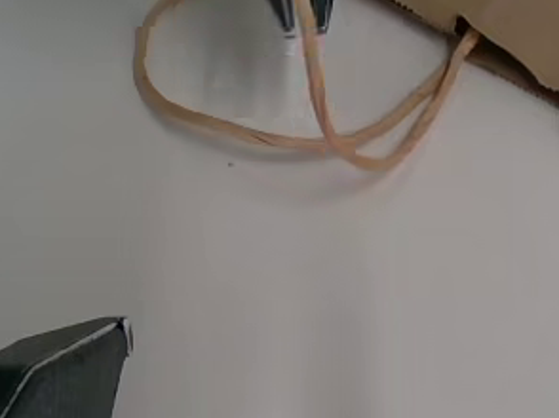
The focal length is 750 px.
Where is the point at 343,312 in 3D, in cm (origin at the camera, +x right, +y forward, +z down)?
(1.8, 21.2, 3.0)

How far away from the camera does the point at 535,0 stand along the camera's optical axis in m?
0.267

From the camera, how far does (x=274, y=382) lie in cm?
20.0

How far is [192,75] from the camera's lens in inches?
9.71

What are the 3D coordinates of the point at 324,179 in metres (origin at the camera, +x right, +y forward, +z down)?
(0.014, 0.235, -0.009)

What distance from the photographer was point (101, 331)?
9.3cm

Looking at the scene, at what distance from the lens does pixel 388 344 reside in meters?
0.207

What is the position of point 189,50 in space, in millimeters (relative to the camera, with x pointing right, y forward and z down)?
(-29, 252, -51)

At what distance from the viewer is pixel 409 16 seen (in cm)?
27.0

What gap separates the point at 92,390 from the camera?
0.087 m

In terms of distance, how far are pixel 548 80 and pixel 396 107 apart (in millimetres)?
54

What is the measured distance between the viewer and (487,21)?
26.2 centimetres

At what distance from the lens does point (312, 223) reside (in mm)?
226
